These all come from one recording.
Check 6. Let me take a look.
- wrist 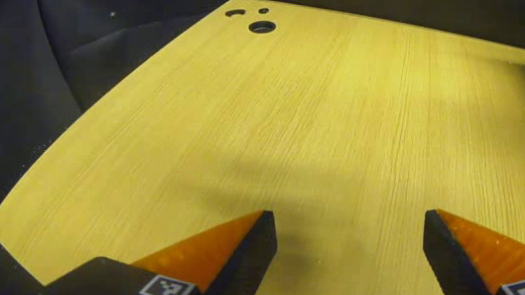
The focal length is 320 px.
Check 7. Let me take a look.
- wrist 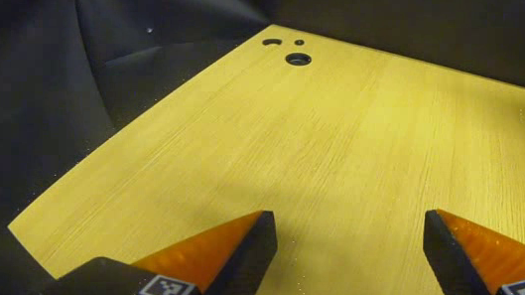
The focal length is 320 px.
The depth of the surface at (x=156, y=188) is 39 centimeters.
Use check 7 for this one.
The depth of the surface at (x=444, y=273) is 11 centimeters.
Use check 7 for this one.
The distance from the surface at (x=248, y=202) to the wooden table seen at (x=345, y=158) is 15 centimeters.
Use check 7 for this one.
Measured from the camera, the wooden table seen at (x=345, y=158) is 43 centimeters away.
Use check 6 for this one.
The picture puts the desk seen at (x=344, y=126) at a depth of 40 centimeters.
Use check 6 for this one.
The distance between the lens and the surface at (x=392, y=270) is 26 centimeters.
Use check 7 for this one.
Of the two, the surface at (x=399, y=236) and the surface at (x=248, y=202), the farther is the surface at (x=248, y=202).
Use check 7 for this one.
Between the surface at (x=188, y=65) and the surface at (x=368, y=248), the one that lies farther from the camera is the surface at (x=188, y=65).
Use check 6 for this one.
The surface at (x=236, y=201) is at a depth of 34 centimeters.
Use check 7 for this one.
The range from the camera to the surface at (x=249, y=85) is 56 centimeters.
